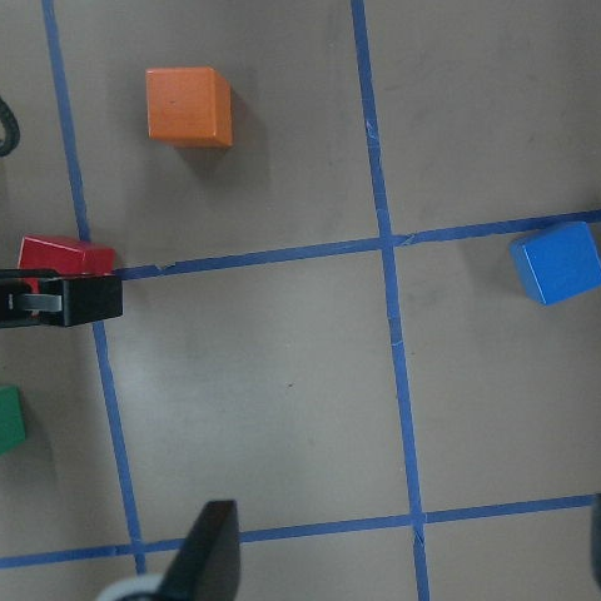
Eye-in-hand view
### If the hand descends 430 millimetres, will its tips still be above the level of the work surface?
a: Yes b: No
b

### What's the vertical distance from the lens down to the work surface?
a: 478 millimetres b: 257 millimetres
a

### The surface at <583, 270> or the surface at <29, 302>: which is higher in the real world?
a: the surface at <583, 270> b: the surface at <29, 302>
b

